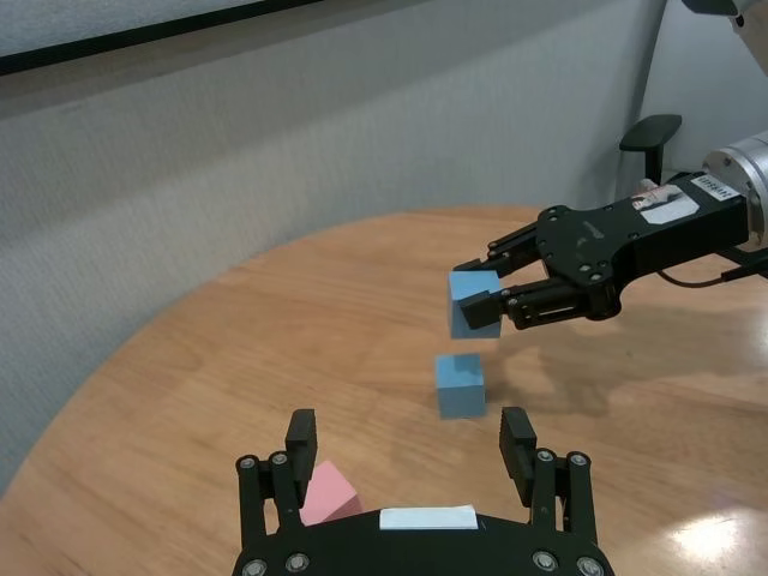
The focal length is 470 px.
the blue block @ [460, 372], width 2.9 cm
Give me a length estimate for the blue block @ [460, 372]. 4.0 cm
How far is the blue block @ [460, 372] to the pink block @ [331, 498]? 11.3 cm
